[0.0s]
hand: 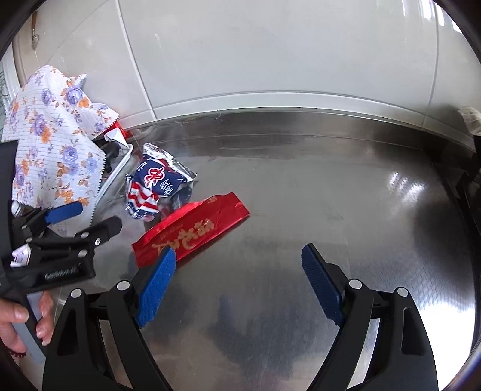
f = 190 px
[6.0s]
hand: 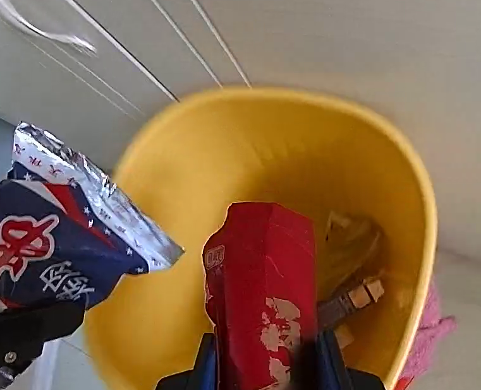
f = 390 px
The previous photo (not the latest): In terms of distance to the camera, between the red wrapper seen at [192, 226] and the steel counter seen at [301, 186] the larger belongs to the steel counter.
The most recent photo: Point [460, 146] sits 220mm from the camera.
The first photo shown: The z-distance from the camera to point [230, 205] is 218mm.
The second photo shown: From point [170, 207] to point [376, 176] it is 169mm.
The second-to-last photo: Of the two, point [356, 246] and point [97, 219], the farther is point [97, 219].
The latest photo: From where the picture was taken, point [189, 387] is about 85mm away.
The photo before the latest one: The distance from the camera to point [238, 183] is 259mm.
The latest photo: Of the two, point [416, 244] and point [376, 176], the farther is point [376, 176].
